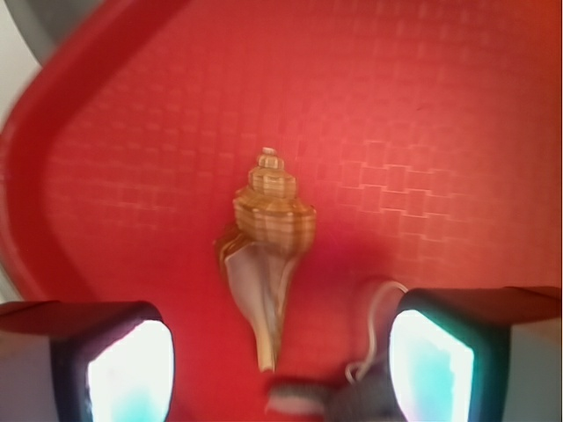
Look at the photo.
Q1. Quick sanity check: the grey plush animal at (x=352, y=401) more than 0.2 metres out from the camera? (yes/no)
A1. No.

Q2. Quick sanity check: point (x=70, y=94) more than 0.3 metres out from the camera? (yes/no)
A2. No.

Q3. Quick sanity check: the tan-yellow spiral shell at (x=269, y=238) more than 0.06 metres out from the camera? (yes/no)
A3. Yes.

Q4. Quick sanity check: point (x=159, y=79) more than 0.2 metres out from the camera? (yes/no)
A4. No.

